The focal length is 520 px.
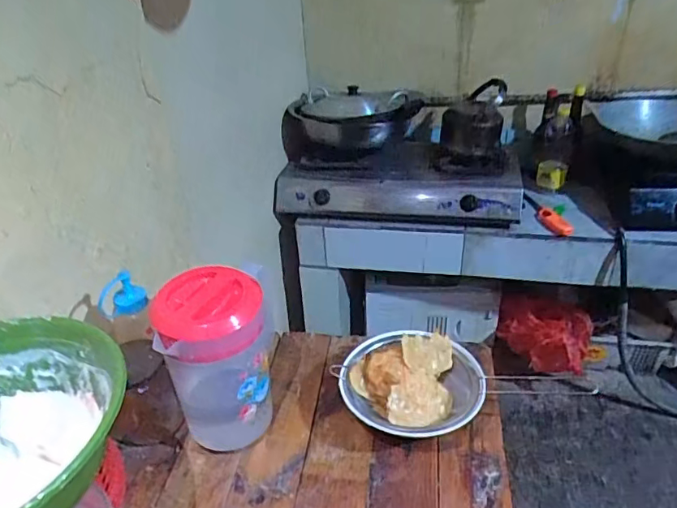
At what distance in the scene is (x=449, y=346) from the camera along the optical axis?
30.03 inches

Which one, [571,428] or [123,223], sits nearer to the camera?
[123,223]

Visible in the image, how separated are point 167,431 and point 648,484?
4.669 ft

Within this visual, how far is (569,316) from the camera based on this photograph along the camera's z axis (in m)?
1.810

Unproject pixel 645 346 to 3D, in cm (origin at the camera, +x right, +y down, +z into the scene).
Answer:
(107.0, 32.4, 179.9)

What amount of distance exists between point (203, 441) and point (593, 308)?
1571 mm

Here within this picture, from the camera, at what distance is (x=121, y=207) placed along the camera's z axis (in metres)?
0.895

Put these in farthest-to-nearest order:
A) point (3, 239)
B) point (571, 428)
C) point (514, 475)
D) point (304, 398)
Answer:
1. point (571, 428)
2. point (514, 475)
3. point (304, 398)
4. point (3, 239)

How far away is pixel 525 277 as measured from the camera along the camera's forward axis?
158.7 cm

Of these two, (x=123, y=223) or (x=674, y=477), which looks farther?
(x=674, y=477)

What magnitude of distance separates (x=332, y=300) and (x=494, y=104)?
2.966ft

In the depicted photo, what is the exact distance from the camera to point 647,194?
1.513 metres

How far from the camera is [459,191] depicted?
1.605 m

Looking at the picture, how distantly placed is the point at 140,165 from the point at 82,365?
522 mm

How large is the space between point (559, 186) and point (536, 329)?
0.505 metres

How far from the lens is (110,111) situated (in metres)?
0.872

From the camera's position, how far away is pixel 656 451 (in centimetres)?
159.7

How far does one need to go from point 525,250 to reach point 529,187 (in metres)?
0.368

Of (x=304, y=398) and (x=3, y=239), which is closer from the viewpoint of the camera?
(x=3, y=239)

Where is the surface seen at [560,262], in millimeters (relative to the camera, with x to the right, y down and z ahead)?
(664, 25, 1545)

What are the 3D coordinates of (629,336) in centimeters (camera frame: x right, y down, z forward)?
(100.7, 28.5, 178.9)

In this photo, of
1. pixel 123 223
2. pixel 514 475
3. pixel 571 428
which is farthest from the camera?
pixel 571 428

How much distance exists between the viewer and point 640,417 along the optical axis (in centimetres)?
170.1
